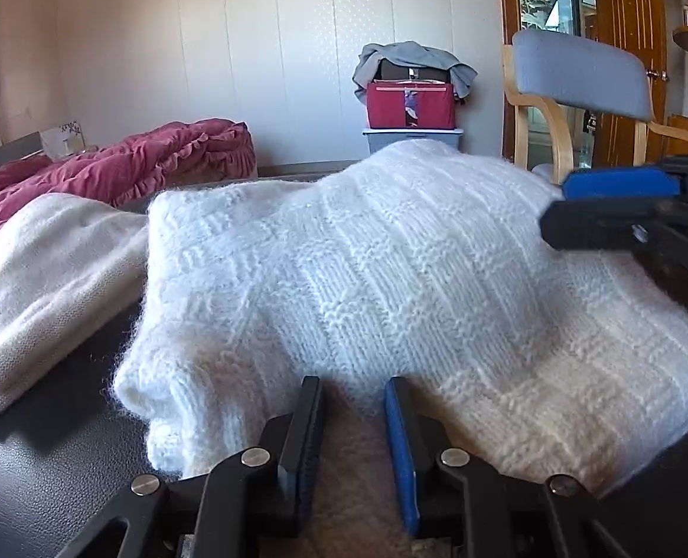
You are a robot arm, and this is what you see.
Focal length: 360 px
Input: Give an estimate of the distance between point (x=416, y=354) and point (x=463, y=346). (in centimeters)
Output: Approx. 1.7 centimeters.
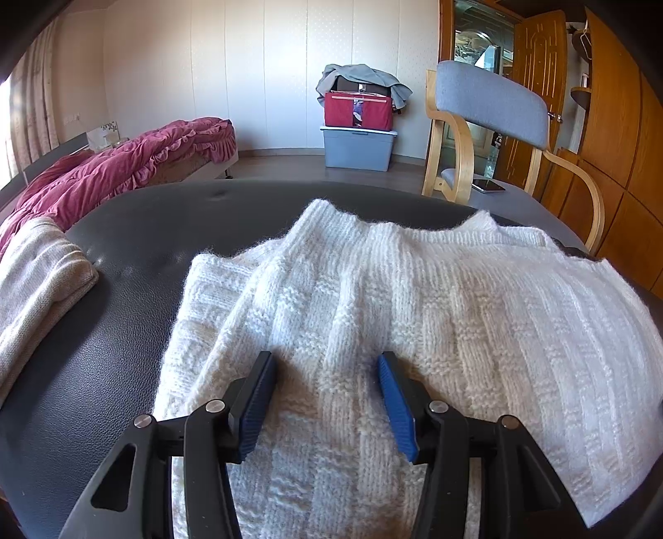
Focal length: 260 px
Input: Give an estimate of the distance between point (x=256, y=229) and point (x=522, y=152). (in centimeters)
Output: Approx. 241.7 centimeters.
